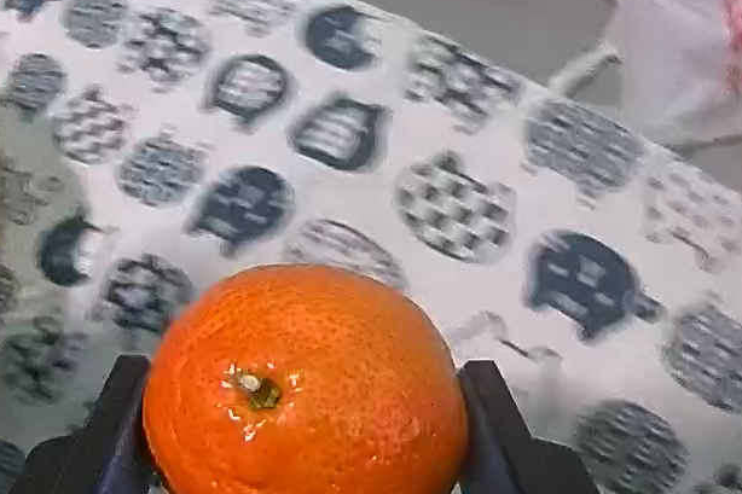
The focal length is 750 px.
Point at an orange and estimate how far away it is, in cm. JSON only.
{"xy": [305, 417], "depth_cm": 8.8}
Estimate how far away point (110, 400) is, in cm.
10.3
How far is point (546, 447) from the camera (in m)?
0.091
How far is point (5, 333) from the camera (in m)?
0.279
